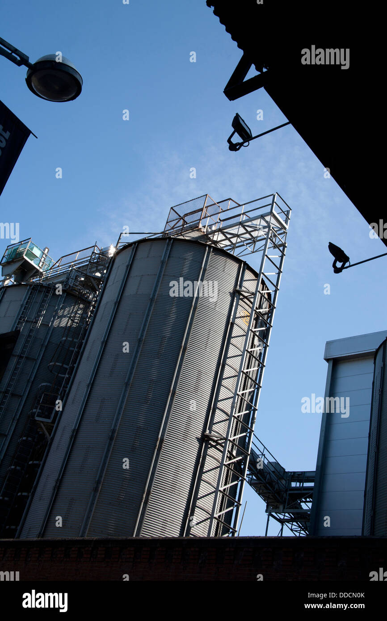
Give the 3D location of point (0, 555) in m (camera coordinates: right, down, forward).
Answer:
(-4.67, 5.93, 14.62)

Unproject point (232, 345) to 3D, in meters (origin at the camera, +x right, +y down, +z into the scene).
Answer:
(1.49, 1.34, 23.28)

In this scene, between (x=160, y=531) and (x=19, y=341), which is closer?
(x=160, y=531)

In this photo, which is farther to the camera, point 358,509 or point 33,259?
point 33,259

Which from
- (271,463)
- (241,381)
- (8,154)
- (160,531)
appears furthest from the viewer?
(271,463)

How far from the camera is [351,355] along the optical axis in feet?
117

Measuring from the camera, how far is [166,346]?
22.0 meters

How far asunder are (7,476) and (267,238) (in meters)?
15.9

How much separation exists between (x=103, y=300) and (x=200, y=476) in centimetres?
909

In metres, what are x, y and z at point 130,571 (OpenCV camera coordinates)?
(-1.28, 5.30, 12.26)

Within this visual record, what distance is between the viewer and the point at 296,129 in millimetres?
8023

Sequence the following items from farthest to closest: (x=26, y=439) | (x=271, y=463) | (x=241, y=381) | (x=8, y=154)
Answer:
(x=271, y=463), (x=26, y=439), (x=241, y=381), (x=8, y=154)

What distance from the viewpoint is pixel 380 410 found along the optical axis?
919 inches

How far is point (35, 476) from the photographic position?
2727cm

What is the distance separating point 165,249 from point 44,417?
10.1 meters

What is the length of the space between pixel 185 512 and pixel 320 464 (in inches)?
600

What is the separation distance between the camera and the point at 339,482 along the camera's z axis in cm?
3222

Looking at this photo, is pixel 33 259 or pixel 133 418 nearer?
pixel 133 418

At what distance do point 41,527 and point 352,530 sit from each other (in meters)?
16.6

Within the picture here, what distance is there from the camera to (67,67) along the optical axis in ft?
32.9

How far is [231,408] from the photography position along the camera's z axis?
73.7 feet

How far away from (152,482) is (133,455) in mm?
1101

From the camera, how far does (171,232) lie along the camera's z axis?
1160 inches
